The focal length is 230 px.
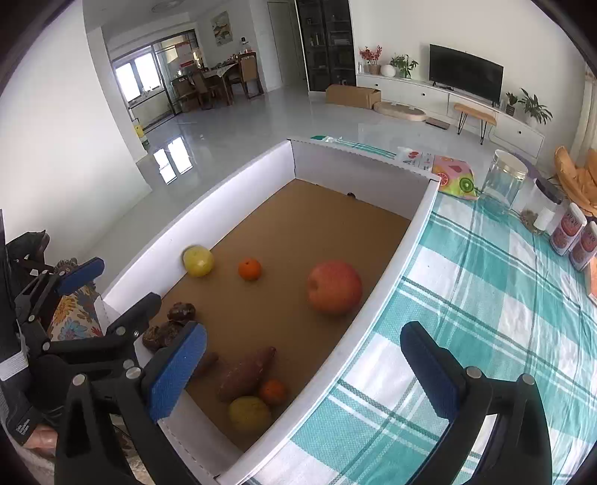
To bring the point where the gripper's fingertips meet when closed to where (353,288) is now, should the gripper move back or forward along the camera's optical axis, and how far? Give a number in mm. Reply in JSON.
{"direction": "forward", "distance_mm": 136}

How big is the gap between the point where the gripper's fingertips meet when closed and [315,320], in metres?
0.176

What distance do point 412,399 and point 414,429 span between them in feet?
0.137

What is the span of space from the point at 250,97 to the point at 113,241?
3383 mm

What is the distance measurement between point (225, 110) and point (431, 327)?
4020mm

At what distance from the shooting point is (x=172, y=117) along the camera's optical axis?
374.6 cm

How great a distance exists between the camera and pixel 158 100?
3316 mm

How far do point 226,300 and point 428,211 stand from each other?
312 mm

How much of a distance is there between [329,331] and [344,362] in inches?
4.53

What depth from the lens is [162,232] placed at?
306 millimetres

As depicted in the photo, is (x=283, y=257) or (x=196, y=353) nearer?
(x=196, y=353)

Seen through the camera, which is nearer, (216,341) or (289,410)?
(289,410)

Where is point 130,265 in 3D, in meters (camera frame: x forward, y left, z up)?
(0.272, 0.255, -0.013)

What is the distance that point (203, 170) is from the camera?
1.827m

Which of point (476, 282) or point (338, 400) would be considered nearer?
point (338, 400)

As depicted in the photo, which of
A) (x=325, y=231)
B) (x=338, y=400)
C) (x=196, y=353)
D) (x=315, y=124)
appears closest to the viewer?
(x=196, y=353)

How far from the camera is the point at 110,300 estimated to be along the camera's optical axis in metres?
0.250

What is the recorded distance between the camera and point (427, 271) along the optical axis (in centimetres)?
32.1

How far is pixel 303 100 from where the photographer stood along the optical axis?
2.703 meters

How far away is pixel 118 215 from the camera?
1504 mm

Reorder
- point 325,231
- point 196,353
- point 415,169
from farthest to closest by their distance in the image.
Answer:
1. point 325,231
2. point 415,169
3. point 196,353

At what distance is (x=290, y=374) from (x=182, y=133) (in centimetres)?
369.6

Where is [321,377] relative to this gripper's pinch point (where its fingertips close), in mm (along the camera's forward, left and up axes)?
(37, -14, -61)

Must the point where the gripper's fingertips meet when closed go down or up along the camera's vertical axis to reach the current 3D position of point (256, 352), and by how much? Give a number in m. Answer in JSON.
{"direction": "down", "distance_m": 0.082}

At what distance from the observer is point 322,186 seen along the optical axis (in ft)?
1.538

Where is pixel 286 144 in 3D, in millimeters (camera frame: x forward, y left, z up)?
(427, 32, 229)

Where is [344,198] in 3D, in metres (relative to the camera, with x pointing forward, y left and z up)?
(0.437, -0.082, 0.115)
